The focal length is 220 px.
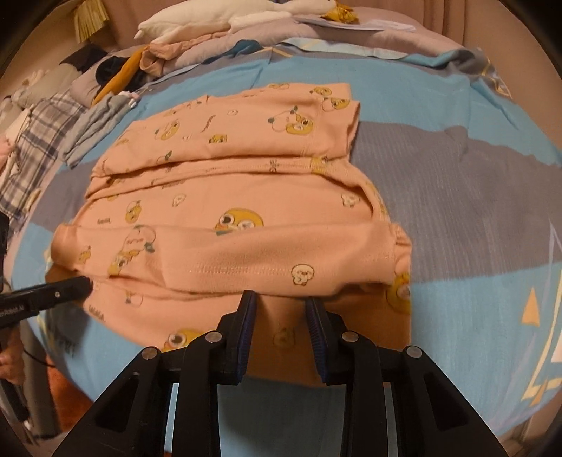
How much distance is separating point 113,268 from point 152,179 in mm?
102

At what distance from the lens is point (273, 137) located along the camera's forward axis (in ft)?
0.571

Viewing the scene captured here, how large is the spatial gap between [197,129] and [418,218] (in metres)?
0.238

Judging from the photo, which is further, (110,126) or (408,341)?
(110,126)

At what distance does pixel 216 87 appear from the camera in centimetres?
29.5

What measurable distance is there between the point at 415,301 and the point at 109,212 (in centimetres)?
28.9

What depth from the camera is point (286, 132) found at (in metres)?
0.177

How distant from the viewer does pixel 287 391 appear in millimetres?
96

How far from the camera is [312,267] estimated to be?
109mm

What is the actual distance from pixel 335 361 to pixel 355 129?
0.179 metres

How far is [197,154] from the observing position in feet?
0.608

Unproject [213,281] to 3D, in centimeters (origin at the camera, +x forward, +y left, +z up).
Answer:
(11.6, 3.7, -2.2)

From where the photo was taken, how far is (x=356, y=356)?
6.5 cm

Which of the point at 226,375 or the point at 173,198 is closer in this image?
the point at 226,375

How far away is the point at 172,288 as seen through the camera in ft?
0.393

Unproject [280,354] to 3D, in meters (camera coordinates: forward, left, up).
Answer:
(0.105, 0.000, -0.060)

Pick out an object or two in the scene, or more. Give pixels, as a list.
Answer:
- white plush duck [224, 21]

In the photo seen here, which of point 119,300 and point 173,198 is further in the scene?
point 173,198
